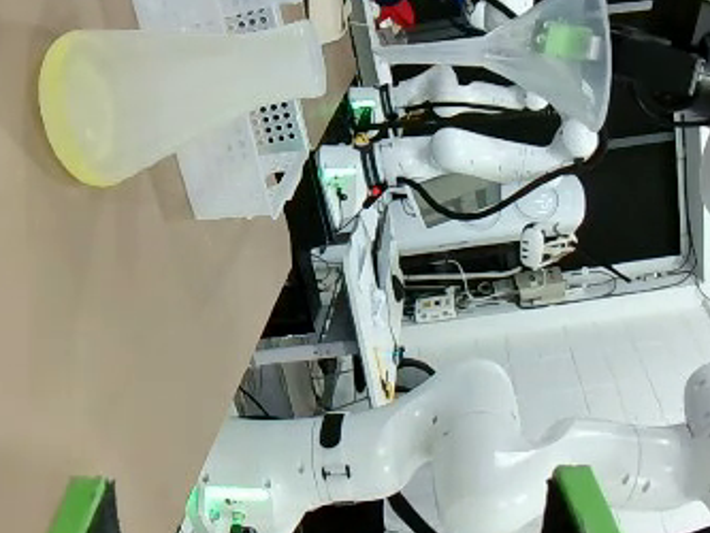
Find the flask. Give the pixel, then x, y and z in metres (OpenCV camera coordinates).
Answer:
(171,99), at (-0.107, -0.098, 0.437)

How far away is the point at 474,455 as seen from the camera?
81.9 centimetres

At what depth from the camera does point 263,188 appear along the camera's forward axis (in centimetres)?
65.2

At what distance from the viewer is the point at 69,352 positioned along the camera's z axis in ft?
1.418

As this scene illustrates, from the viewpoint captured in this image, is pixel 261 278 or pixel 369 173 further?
pixel 369 173

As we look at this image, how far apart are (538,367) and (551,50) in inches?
165.39

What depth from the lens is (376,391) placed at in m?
2.130

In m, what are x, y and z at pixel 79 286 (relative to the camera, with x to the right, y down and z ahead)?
(-0.170, 0.012, 0.457)

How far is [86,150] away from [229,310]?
304 mm

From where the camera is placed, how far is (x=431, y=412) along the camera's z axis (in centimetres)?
90.9

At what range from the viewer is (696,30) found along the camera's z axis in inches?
19.06

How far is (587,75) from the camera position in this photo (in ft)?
1.461

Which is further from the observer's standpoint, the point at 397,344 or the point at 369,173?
the point at 397,344

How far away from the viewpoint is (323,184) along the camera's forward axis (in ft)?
6.244

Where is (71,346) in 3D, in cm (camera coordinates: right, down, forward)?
(-16.9, 4.7, 43.6)

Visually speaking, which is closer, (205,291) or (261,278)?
(205,291)

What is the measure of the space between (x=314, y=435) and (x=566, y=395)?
350.9cm

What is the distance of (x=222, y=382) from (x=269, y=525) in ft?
1.026
